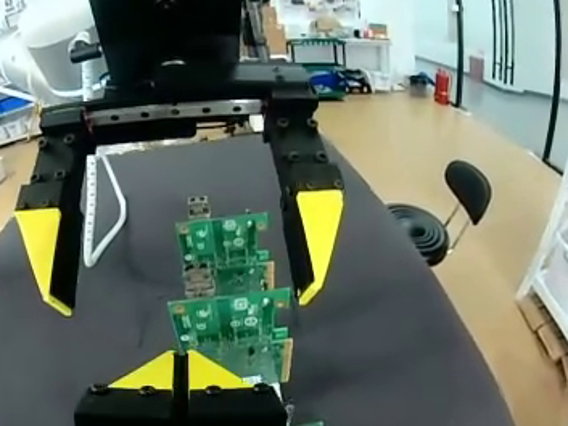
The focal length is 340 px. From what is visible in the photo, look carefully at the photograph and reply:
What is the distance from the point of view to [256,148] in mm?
723

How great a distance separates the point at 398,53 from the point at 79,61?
16.224 feet

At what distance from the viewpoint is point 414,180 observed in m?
2.196

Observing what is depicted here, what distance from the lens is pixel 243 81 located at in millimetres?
152

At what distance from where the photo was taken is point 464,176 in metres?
1.019

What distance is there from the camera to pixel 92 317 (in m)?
0.327

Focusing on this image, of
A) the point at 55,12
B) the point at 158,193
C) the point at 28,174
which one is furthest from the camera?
the point at 28,174

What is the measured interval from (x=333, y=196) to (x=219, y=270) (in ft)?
0.495

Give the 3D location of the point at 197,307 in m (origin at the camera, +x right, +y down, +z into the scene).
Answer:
(-0.045, 0.051, 0.172)

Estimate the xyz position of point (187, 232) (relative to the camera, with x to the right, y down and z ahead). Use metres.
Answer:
(-0.067, 0.013, 0.231)

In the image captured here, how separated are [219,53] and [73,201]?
9.9cm

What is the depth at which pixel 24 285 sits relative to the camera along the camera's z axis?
14.27 inches

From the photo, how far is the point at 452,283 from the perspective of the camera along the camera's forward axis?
1.412 metres

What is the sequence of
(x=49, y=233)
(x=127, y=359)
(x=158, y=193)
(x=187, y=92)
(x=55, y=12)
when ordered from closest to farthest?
(x=49, y=233), (x=187, y=92), (x=55, y=12), (x=127, y=359), (x=158, y=193)

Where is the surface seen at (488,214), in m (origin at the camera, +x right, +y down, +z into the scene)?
(1.306, -0.011, 1.864)

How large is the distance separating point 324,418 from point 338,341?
0.083 m

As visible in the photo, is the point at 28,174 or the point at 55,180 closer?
the point at 55,180

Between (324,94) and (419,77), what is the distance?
1.524 metres

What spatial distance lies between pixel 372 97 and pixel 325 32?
1.001 meters

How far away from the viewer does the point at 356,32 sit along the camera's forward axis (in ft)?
13.112

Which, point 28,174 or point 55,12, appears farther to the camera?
point 28,174

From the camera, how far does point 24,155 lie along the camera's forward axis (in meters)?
3.098
